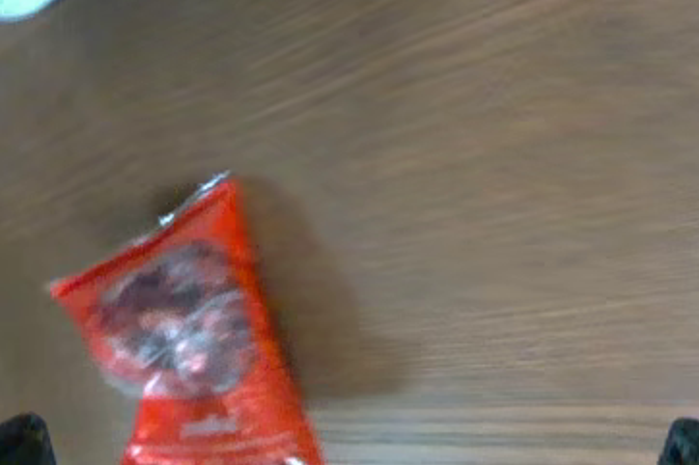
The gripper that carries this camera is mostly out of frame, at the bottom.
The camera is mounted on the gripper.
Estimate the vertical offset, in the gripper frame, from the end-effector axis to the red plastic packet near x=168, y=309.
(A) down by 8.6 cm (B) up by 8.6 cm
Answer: A
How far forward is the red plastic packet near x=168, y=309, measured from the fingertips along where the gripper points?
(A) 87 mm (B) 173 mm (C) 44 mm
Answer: B
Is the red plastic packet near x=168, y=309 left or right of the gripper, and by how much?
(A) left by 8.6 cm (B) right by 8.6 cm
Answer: A
